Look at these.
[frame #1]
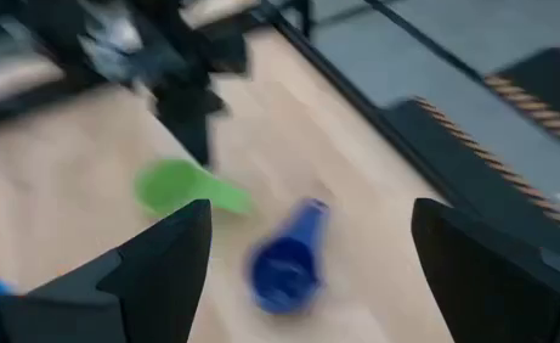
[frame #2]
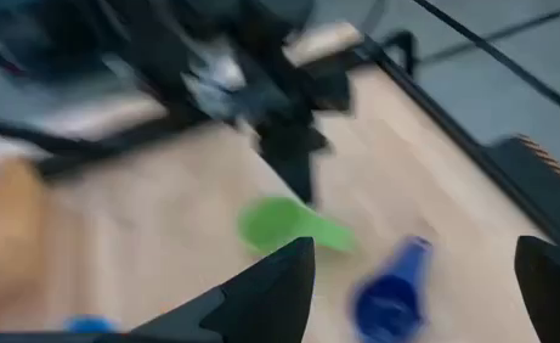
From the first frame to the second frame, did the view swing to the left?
yes
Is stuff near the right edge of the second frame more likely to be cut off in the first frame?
no
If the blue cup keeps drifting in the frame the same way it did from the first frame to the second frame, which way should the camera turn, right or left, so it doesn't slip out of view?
right
